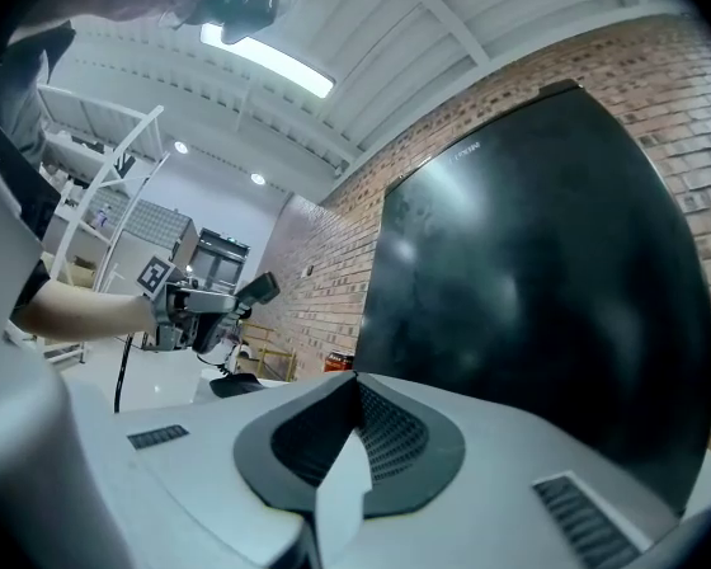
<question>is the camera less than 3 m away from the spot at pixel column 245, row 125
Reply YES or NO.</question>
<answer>YES</answer>
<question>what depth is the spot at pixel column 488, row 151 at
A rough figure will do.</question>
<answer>Somewhere near 0.2 m.</answer>
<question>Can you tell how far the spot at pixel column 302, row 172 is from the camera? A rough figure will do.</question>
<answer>It's about 2.0 m away.</answer>
